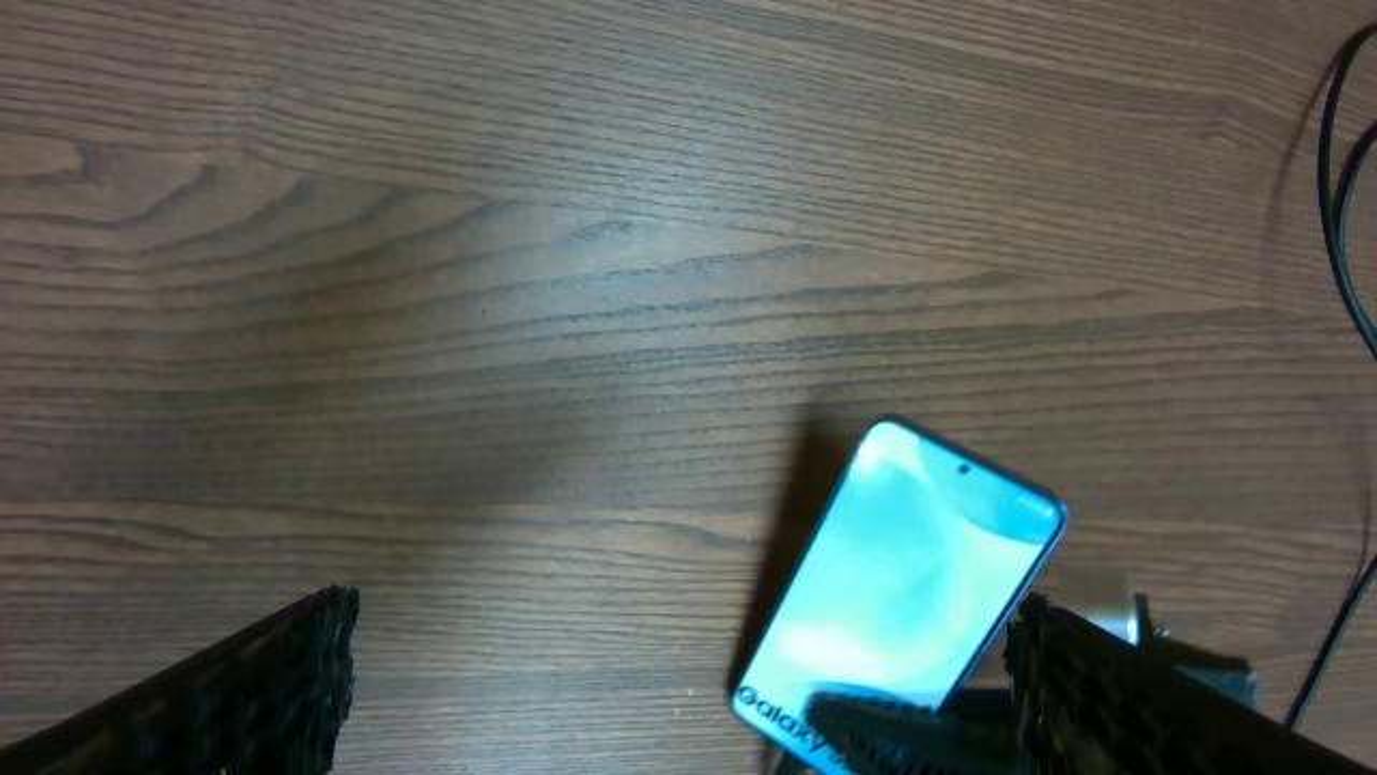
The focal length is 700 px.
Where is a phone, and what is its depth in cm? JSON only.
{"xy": [939, 530], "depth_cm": 26.0}
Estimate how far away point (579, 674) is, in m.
0.301
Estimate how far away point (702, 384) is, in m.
0.297
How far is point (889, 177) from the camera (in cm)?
30.7
